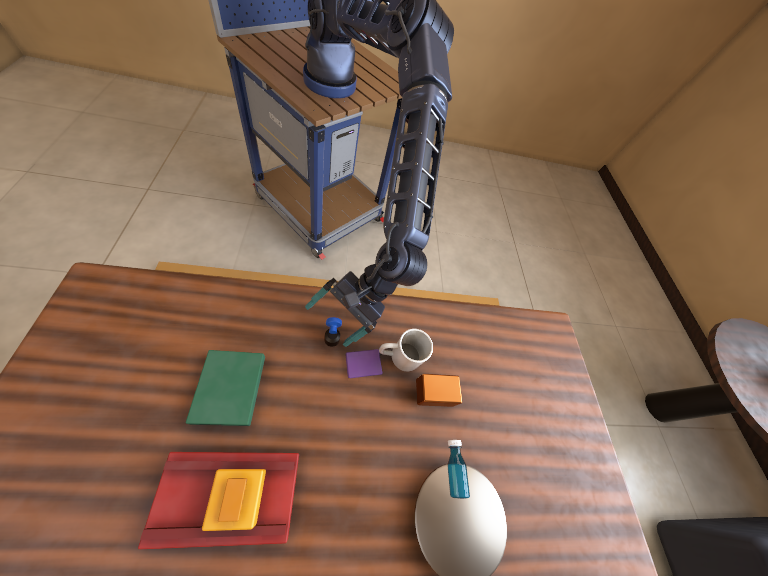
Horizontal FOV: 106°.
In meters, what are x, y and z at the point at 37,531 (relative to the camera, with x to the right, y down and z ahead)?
(-0.533, 0.374, 0.448)

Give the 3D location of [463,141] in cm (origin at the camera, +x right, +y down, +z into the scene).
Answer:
(71.5, -131.7, 261.7)

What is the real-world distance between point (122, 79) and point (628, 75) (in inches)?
147.68

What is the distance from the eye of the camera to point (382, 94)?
3.857 feet

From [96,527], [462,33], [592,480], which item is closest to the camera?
[96,527]

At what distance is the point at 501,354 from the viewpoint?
0.762 m

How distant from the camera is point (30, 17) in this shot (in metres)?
1.895

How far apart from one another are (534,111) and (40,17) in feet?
11.546

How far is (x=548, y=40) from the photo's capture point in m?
1.982

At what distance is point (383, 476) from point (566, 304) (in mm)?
1841

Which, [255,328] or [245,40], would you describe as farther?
[245,40]

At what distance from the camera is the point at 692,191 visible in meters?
2.097

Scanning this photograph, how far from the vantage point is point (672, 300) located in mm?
2130

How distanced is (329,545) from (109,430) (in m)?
0.444

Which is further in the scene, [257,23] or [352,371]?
[257,23]

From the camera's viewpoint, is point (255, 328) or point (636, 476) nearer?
point (255, 328)

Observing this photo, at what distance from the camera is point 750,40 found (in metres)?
1.873

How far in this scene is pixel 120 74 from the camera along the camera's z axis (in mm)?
2175

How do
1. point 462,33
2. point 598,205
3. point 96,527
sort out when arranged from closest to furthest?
point 96,527 → point 462,33 → point 598,205

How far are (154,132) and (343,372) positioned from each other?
230.9 centimetres

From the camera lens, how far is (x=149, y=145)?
6.212 feet

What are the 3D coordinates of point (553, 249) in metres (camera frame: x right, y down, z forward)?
(1.269, -0.288, 2.179)

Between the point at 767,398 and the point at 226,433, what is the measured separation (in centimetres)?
194.3
